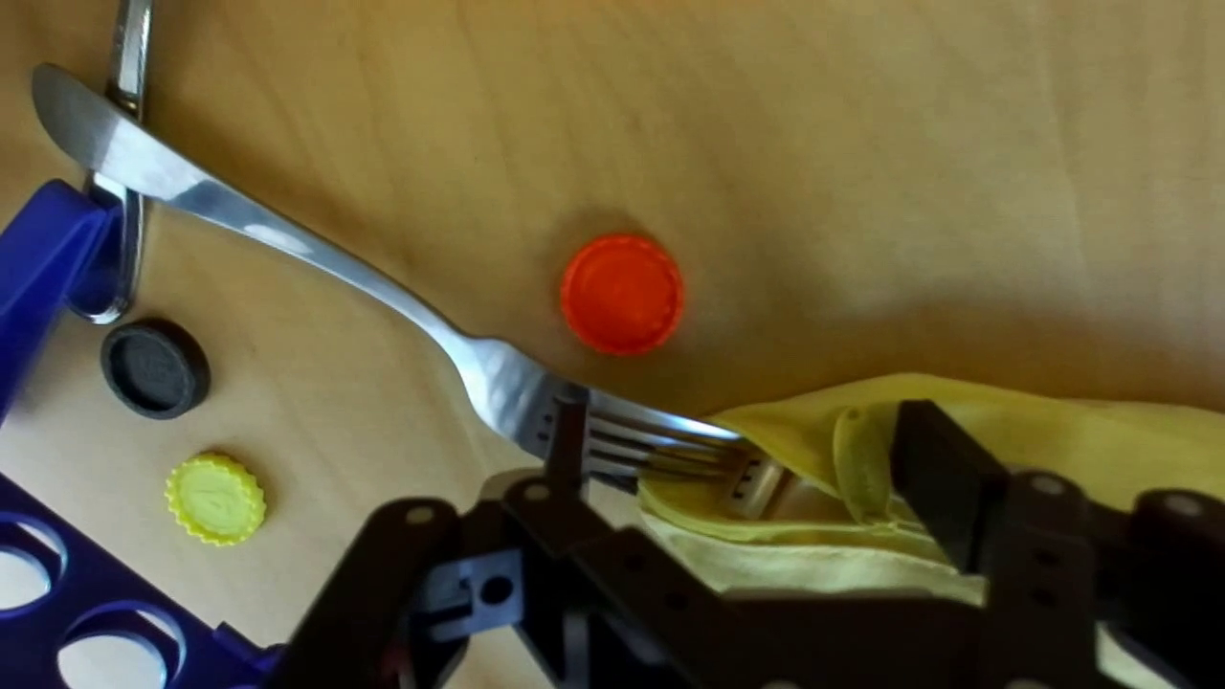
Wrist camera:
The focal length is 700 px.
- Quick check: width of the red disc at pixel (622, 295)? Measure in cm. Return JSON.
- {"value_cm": 3.2}
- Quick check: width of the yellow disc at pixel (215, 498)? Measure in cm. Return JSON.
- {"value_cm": 3.3}
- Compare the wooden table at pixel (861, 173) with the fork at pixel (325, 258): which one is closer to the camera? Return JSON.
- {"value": "wooden table"}
